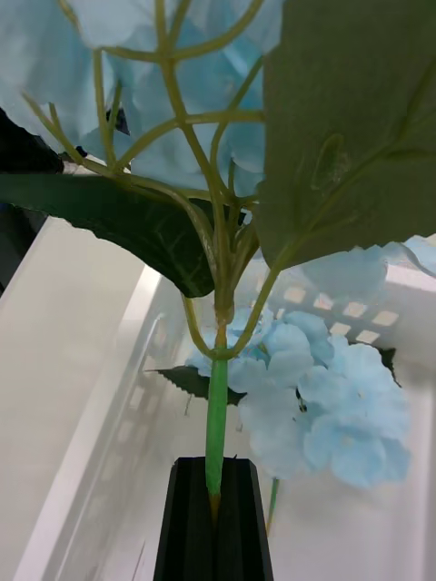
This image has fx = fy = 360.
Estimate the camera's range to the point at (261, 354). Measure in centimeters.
26.2 cm, roughly.
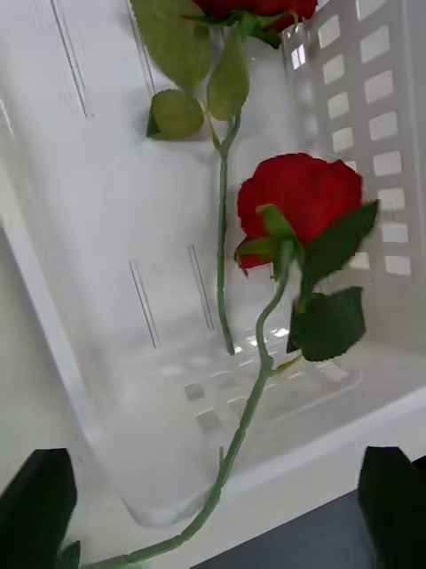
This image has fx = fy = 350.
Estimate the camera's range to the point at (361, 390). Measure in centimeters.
23.8 cm, roughly.
